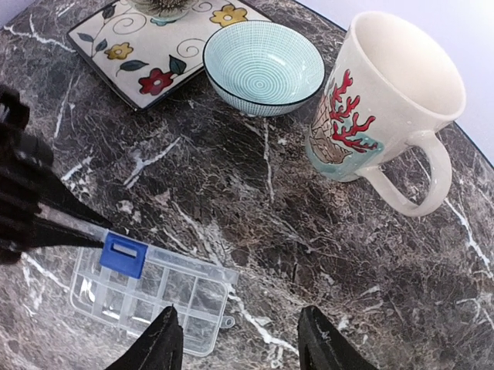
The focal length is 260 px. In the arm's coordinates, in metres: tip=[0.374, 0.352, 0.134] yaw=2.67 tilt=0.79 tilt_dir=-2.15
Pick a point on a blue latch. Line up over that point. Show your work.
Blue latch: at (124, 254)
Going straight down, the gripper lands at: (225, 296)
Gap right in the image ~ -0.059 m
Gap up in the image ~ 0.026 m
Image right, in the arm's axes = (cos(yaw), sin(yaw)) = (cos(2.67), sin(2.67)) = (-0.891, 0.454)
Image up, in the arm's axes = (-sin(yaw), cos(yaw)) = (-0.454, -0.891)
Move = gap right * image right + gap up * image up = -0.059 * (-0.891, 0.454) + 0.026 * (-0.454, -0.891) = (0.041, -0.050) m
New position = tip + move = (0.374, 0.352) + (0.041, -0.050) = (0.415, 0.302) m
Length of the move = sqrt(0.041**2 + (-0.050)**2) = 0.065 m
Already lined up (within 0.02 m)? 0.065 >= 0.02, so no
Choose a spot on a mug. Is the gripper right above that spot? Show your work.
Mug: at (395, 89)
Going straight down, the gripper lands at: (225, 296)
Gap right in the image ~ 0.081 m
Gap up in the image ~ 0.104 m
Image right, in the arm's axes = (cos(yaw), sin(yaw)) = (cos(2.67), sin(2.67)) = (-0.891, 0.454)
Image up, in the arm's axes = (-sin(yaw), cos(yaw)) = (-0.454, -0.891)
Move = gap right * image right + gap up * image up = 0.081 * (-0.891, 0.454) + 0.104 * (-0.454, -0.891) = (-0.119, -0.056) m
New position = tip + move = (0.374, 0.352) + (-0.119, -0.056) = (0.255, 0.296) m
Length of the move = sqrt((-0.119)**2 + (-0.056)**2) = 0.132 m
Lined up (within 0.02 m)? 0.132 >= 0.02, so no
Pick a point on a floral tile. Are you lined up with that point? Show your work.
Floral tile: at (144, 55)
Going straight down, the gripper lands at: (225, 296)
Gap right in the image ~ -0.099 m
Gap up in the image ~ 0.249 m
Image right, in the arm's axes = (cos(yaw), sin(yaw)) = (cos(2.67), sin(2.67)) = (-0.891, 0.454)
Image up, in the arm's axes = (-sin(yaw), cos(yaw)) = (-0.454, -0.891)
Move = gap right * image right + gap up * image up = -0.099 * (-0.891, 0.454) + 0.249 * (-0.454, -0.891) = (-0.025, -0.267) m
New position = tip + move = (0.374, 0.352) + (-0.025, -0.267) = (0.349, 0.085) m
Length of the move = sqrt((-0.025)**2 + (-0.267)**2) = 0.268 m
Lined up (within 0.02 m)? 0.268 >= 0.02, so no
